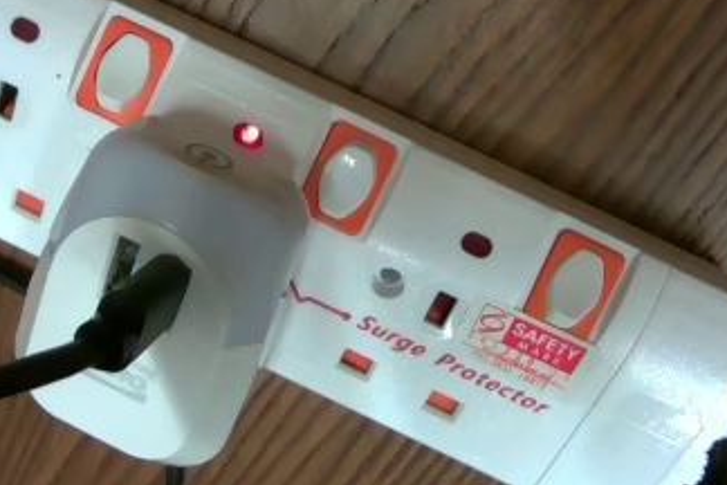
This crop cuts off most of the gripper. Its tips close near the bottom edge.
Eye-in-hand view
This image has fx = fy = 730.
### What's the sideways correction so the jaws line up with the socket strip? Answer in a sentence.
That's 32 millimetres right.

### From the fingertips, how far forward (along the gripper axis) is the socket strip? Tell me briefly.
Still 61 millimetres.

